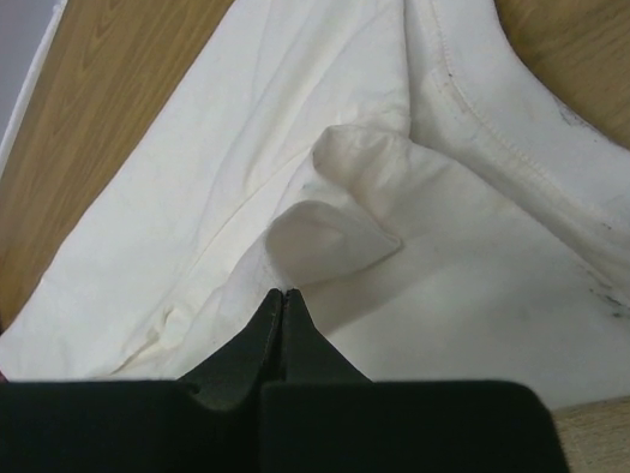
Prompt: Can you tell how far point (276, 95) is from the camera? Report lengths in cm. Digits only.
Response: 23.4

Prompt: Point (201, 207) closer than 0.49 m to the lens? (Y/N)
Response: Y

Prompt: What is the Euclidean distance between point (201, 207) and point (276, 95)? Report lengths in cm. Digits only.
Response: 9.0

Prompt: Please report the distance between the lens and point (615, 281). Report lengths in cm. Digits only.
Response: 13.8

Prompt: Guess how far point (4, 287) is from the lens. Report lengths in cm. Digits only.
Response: 60.3

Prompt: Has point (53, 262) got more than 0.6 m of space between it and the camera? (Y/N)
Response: N

